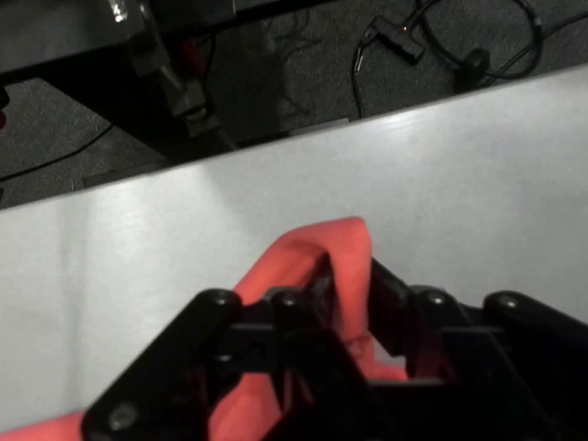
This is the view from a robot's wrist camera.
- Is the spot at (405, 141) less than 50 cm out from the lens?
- yes
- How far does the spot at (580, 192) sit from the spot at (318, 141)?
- 14.7 cm
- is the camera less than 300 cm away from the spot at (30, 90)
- yes
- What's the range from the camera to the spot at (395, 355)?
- 13.2 cm
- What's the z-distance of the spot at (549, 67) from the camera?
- 101.8 cm
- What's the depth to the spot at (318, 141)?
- 27.4 cm
